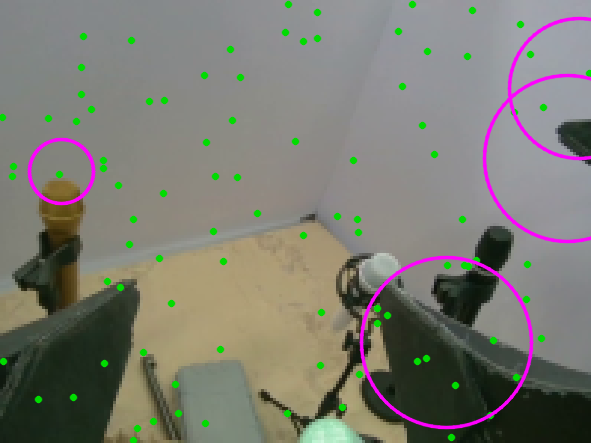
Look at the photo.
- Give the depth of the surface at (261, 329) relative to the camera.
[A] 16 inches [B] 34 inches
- [B]
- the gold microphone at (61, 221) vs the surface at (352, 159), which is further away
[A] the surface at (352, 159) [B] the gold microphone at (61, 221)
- [A]
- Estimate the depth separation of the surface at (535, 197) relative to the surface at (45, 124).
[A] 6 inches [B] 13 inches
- [A]
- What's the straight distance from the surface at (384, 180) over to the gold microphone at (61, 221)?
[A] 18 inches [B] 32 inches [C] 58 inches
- [B]
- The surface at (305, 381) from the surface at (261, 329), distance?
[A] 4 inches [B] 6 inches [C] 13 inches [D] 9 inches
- [B]
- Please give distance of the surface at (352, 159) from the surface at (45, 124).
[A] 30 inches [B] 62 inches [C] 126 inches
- [A]
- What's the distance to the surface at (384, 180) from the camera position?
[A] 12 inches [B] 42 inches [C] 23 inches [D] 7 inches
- [B]
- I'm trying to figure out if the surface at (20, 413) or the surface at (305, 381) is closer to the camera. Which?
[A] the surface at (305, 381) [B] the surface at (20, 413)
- [B]
